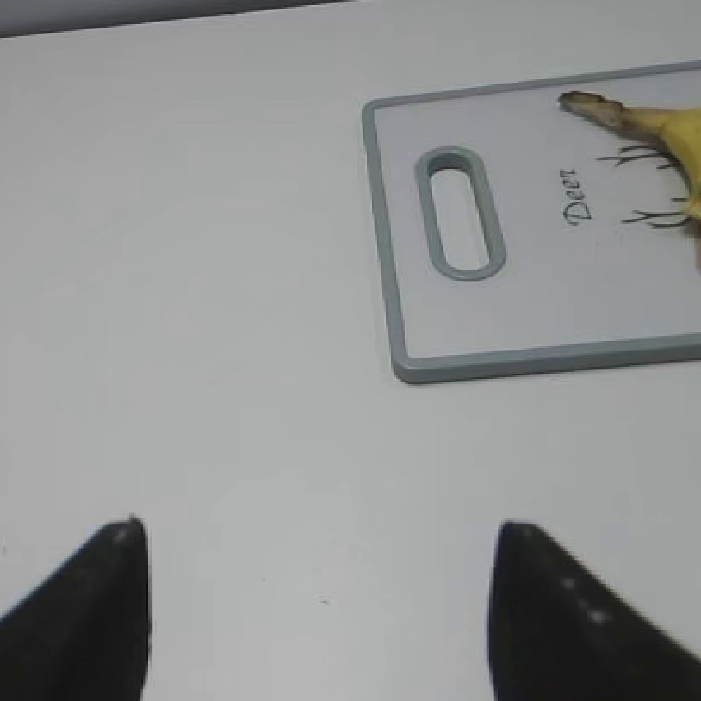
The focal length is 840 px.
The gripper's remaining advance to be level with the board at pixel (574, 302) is 32 cm.
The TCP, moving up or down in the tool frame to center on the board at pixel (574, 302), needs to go 5 cm down.
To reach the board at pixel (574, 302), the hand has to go right.
